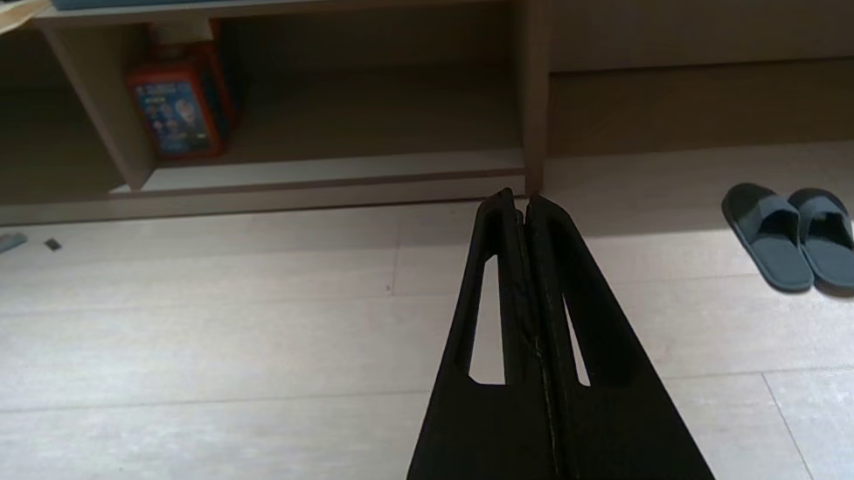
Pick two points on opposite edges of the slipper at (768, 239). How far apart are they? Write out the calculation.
True size ≈ 10.5 cm
Endpoints: (749, 252), (799, 219)
Apparent size = √((799 − 749)² + (252 − 219)²) = 60 px
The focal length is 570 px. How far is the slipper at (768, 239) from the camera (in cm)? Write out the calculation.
Depth = focal length × true size ÷ apparent size = 570 × 10.5 ÷ 60 = 99.8 cm
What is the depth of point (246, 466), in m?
0.764
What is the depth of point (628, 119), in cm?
136.3
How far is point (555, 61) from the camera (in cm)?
152.4
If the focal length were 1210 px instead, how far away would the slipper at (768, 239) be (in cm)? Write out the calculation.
Depth = focal length × true size ÷ apparent size = 1210 × 10.5 ÷ 60 = 211.8 cm
